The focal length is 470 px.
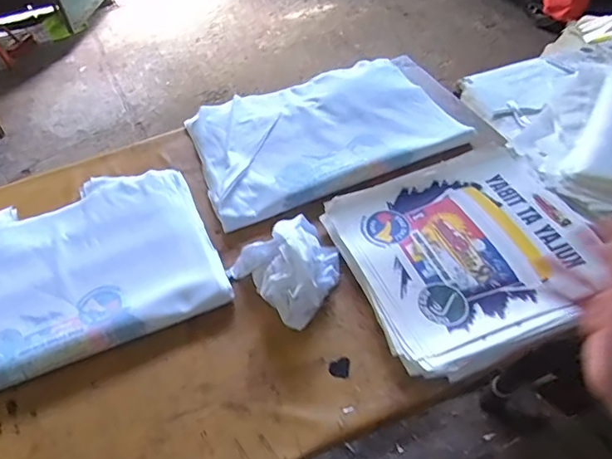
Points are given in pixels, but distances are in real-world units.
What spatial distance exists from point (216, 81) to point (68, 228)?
195.0cm

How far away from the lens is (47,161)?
2271 mm

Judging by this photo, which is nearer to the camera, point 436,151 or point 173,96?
point 436,151

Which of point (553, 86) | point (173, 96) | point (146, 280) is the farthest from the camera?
point (173, 96)

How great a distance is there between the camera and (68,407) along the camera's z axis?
2.264 ft

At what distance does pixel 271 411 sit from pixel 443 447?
81.9cm

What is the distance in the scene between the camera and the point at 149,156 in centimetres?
102.9

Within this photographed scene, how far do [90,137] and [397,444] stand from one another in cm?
203.5

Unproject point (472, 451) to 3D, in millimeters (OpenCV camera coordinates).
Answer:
(427, 578, 1287)

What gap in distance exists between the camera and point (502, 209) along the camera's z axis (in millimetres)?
873

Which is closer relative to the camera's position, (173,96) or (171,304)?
(171,304)

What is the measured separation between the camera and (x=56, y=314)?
0.75 meters

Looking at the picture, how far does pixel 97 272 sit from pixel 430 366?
1.872 ft

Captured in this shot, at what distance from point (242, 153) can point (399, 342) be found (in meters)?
0.49

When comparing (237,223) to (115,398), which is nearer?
(115,398)

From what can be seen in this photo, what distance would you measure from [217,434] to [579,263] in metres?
0.61

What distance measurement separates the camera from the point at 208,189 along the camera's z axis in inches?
37.08

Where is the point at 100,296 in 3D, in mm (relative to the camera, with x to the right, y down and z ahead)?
(-352, 115, 776)

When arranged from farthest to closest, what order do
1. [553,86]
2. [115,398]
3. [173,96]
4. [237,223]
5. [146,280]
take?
[173,96], [553,86], [237,223], [146,280], [115,398]

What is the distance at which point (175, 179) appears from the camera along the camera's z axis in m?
0.96

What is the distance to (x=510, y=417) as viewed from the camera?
132.9 cm

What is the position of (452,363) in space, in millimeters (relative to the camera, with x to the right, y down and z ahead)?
(204, 189, 690)

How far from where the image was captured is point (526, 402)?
1.39 m
